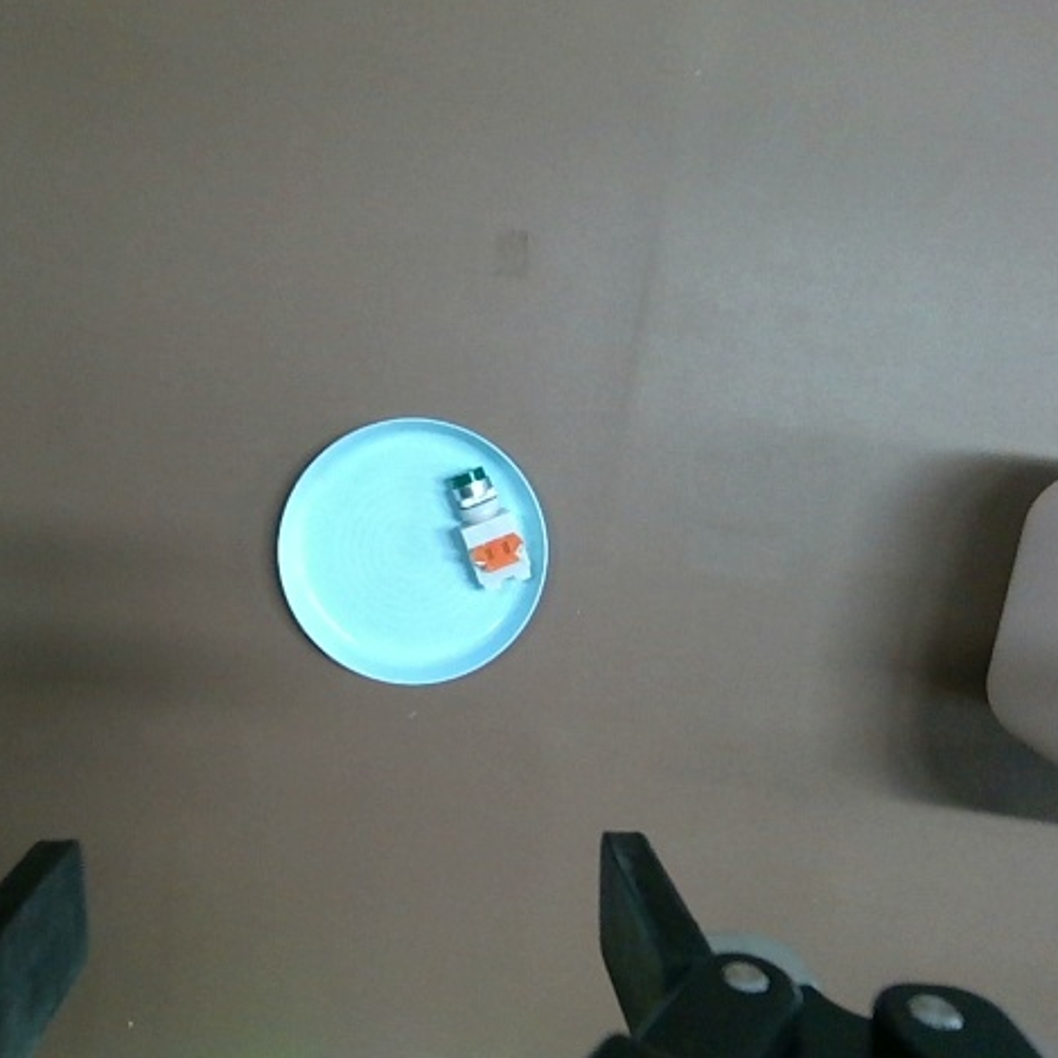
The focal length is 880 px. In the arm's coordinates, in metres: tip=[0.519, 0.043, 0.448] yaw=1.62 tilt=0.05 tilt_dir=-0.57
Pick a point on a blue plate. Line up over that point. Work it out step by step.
Blue plate: at (377, 578)
Spot straight below the gripper: (407, 532)
Gap right in the image ≈ -0.022 m
Gap up in the image ≈ -0.032 m
Image right, in the arm's axes = (cos(yaw), sin(yaw)) = (cos(1.62), sin(1.62)) = (-0.049, 0.999)
Image up, in the arm's axes = (-sin(yaw), cos(yaw)) = (-0.999, -0.049)
Move = gap right · image right + gap up · image up = -0.022 · (-0.049, 0.999) + (-0.032) · (-0.999, -0.049) = (0.033, -0.020) m
Target = tip + move = (0.519, 0.043) + (0.033, -0.020) = (0.552, 0.023) m
Distance to move = √(0.033² + (-0.020)²) = 0.039 m
Already lined up (within 0.02 m)? 0.039 ≥ 0.02, so no
